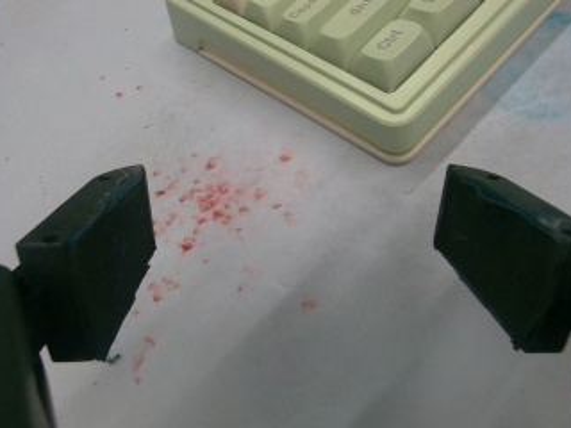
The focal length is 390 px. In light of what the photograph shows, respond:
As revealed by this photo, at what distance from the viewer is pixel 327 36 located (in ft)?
0.427

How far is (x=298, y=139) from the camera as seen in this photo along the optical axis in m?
0.153

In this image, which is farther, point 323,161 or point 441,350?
point 323,161

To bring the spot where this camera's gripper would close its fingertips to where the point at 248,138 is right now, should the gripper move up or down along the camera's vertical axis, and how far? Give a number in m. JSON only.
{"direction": "up", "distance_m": 0.027}

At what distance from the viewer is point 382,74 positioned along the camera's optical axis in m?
0.122

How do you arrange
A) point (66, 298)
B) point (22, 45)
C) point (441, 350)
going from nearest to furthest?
point (66, 298)
point (441, 350)
point (22, 45)

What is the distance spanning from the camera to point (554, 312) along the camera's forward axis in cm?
7.3

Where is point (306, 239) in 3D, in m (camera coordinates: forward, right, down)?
(0.132, 0.007, 0.009)

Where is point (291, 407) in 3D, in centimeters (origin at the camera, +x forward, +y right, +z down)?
(10.9, 0.2, 5.5)

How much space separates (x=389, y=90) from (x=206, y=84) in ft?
0.320

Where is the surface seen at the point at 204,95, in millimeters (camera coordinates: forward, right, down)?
(182, -39, -56)

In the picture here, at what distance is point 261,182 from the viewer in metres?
0.149

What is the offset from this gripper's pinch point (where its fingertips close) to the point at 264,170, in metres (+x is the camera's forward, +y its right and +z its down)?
(0.043, -0.010, -0.013)

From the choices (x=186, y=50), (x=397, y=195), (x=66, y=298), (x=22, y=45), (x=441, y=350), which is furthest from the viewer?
(x=22, y=45)

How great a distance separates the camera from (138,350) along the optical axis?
130 millimetres

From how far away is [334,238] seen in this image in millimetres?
129

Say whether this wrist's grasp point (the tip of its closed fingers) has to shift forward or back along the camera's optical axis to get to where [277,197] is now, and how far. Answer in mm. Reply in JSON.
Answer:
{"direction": "forward", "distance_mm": 36}

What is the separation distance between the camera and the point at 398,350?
10.8 centimetres

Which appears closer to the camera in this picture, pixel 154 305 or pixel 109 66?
pixel 154 305

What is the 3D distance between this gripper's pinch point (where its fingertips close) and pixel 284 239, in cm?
3.0

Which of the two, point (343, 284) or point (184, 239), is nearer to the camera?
point (343, 284)

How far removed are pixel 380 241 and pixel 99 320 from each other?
8.4 cm

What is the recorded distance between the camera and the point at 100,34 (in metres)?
0.237

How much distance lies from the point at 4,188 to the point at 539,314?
22.9 cm

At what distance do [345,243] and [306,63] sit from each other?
6.5cm

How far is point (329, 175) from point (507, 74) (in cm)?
7.3

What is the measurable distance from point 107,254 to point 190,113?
0.372ft
